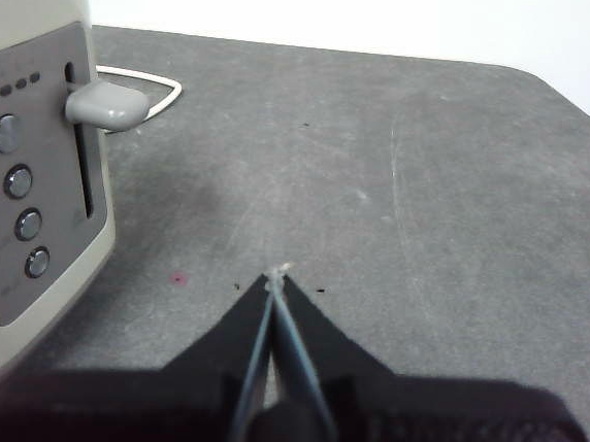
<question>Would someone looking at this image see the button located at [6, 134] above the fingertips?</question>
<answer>yes</answer>
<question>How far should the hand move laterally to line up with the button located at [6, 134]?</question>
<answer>left: 0.099 meters</answer>
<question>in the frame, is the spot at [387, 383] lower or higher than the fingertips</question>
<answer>lower</answer>
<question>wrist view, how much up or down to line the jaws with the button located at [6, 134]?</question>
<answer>up: 0.031 meters</answer>
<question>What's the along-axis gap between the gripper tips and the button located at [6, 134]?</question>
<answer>0.051 meters</answer>
